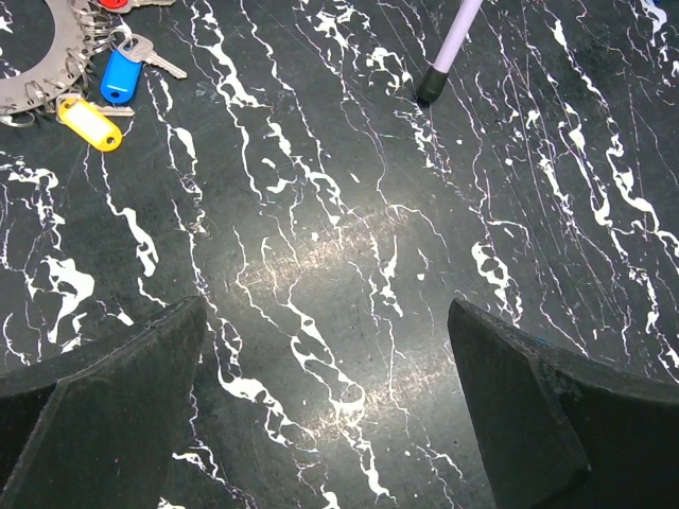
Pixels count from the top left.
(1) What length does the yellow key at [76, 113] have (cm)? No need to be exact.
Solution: ~5 cm
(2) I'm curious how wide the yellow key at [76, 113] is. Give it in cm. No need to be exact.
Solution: ~2 cm
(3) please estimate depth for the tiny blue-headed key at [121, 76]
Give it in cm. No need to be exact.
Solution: ~31 cm
